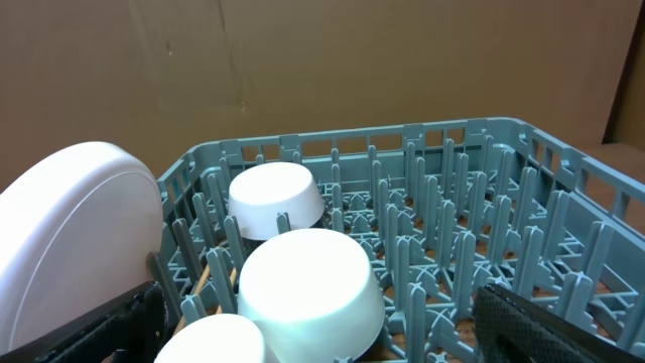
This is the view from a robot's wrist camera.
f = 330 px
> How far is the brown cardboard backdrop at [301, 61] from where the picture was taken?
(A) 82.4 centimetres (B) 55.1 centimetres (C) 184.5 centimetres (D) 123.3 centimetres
B
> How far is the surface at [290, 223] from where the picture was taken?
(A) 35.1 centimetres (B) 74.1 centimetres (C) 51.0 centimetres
A
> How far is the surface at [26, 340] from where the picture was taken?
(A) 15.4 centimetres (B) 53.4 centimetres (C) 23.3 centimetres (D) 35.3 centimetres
A
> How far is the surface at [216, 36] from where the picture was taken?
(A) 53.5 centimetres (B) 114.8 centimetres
A
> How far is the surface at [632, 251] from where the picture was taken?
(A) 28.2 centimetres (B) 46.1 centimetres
A
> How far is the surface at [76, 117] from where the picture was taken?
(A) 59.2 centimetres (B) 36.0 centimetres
A
